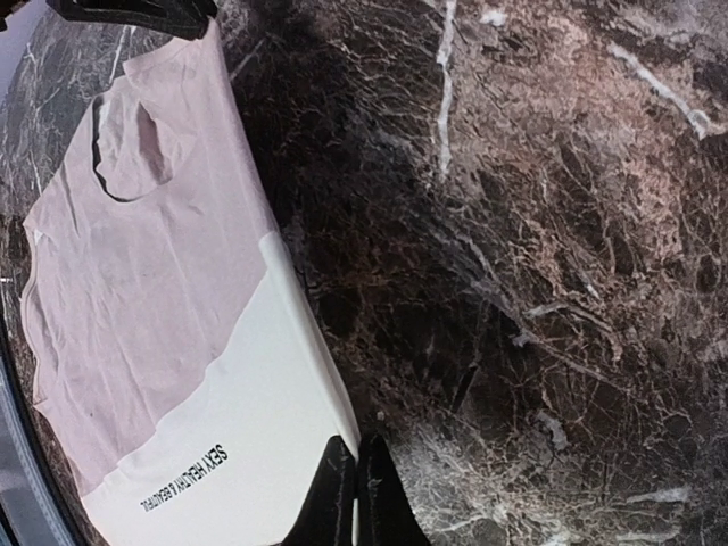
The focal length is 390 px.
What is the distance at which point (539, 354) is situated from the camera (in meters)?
0.105

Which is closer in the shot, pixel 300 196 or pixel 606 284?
pixel 606 284

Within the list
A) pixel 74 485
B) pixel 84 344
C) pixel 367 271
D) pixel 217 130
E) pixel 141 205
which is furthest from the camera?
pixel 74 485

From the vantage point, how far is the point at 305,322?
0.422ft

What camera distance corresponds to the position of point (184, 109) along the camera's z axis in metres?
0.168

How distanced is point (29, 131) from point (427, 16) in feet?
1.374

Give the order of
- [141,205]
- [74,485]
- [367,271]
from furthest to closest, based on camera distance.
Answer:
[74,485] → [141,205] → [367,271]

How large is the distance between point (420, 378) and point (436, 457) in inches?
1.12

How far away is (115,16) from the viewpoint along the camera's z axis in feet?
0.395

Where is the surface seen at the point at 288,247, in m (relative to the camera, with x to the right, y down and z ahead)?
(-0.024, -0.010, 0.143)

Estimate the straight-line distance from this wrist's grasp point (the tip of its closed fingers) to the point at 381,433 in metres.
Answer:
0.035

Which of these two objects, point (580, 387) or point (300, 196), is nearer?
point (580, 387)

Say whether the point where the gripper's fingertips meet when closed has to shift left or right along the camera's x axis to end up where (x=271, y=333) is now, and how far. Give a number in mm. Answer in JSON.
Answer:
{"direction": "left", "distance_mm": 31}

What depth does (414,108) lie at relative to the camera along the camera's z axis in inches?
4.79

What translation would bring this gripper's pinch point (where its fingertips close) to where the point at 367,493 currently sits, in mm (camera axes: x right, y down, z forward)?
(3, -5, -19)

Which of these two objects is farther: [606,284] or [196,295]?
[196,295]

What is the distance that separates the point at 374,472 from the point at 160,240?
0.476 ft

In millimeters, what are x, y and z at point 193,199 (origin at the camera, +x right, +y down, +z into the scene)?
(-71, -32, 160)

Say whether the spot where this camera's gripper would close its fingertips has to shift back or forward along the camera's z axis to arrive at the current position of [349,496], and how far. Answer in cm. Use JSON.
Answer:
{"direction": "back", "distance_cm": 1.9}

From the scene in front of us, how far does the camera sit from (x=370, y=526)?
0.064m

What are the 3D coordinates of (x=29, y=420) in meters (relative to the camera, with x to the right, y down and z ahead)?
(-0.349, 0.158, 0.297)

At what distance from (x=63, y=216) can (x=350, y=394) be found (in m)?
0.246

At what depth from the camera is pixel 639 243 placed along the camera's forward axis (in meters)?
0.092

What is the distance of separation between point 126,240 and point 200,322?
0.240 feet

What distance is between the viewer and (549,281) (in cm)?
10.4

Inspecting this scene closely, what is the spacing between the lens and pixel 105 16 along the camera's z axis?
120 millimetres

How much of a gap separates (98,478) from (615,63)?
0.360 metres
